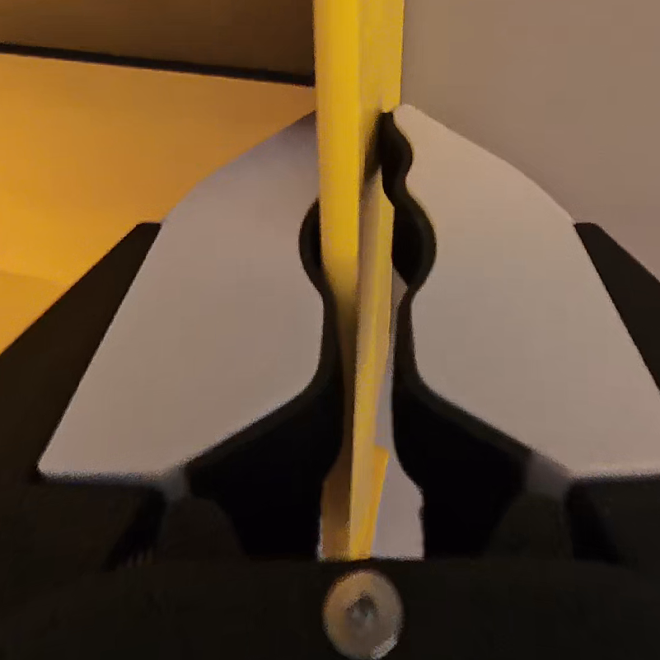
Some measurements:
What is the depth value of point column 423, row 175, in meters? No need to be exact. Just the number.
0.10
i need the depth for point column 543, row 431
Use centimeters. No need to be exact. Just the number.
7
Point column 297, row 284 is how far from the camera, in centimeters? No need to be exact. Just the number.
9
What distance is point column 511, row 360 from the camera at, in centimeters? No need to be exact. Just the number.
8
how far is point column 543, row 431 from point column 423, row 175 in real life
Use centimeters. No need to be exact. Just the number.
5
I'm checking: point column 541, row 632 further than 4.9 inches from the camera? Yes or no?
no
